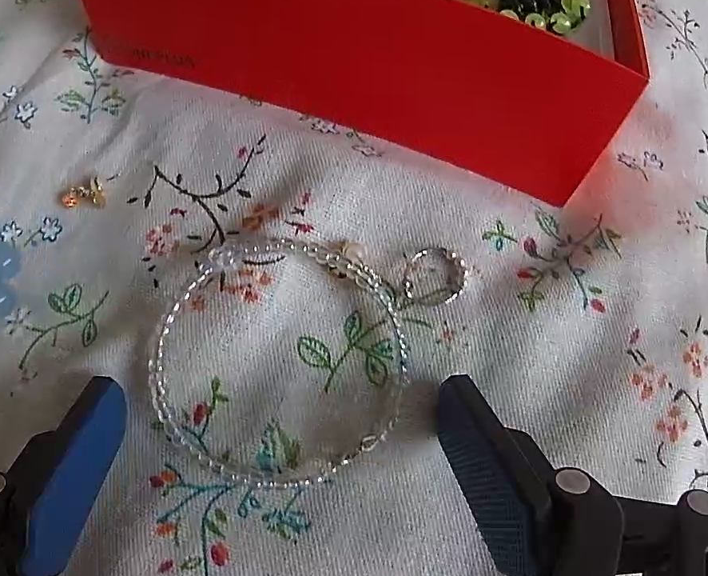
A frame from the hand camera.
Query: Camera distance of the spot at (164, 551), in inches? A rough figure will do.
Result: It's 4 inches away.
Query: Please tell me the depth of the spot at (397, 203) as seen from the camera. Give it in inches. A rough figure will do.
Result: Around 5 inches.
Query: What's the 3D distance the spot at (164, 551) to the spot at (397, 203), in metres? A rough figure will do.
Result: Around 0.11 metres, point to point.
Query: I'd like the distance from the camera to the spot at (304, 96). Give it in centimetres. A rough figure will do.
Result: Around 14 centimetres.
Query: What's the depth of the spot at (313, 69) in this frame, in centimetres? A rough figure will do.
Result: It's roughly 13 centimetres from the lens.
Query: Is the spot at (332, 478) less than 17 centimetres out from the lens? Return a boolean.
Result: True
